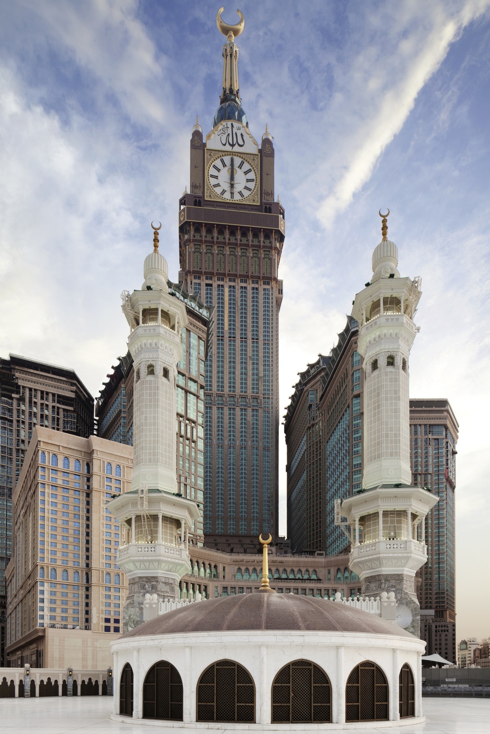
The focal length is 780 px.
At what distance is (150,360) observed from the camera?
6825cm

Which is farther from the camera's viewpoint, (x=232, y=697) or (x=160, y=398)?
(x=160, y=398)

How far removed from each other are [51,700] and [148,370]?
29042mm

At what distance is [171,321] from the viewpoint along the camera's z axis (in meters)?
72.1

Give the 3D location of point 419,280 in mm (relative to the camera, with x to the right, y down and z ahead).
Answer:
(15108, -7498, 67062)

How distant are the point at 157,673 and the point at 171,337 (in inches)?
1569

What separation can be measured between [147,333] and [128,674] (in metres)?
37.4

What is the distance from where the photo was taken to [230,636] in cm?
3130

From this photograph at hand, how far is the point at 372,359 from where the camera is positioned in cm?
6606

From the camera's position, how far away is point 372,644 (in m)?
32.6

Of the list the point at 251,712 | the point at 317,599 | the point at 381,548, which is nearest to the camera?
the point at 251,712

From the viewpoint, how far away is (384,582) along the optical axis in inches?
2309

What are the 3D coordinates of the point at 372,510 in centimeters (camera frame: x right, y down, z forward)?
(1000, 1125, 6075)

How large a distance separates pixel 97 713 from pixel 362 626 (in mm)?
16686

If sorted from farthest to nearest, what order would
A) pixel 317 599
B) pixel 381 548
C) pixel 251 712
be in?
pixel 381 548 > pixel 317 599 > pixel 251 712

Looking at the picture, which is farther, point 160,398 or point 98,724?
point 160,398

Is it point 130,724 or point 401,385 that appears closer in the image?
point 130,724

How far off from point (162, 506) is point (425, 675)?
3640cm

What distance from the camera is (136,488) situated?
64.5 metres

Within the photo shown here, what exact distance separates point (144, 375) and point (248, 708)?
40497 millimetres

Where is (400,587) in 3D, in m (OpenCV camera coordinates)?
(11.73, 16.68, 58.56)

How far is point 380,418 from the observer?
63.9m

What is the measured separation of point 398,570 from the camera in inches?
2312
